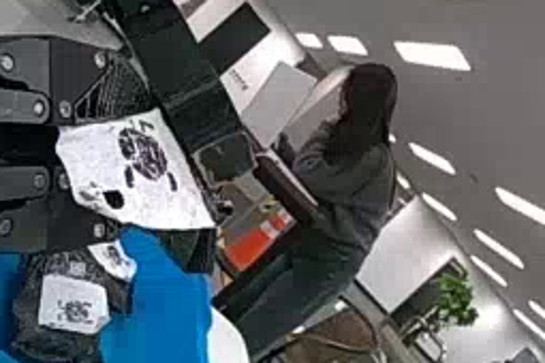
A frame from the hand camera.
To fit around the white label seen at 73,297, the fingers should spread 0.052 m.
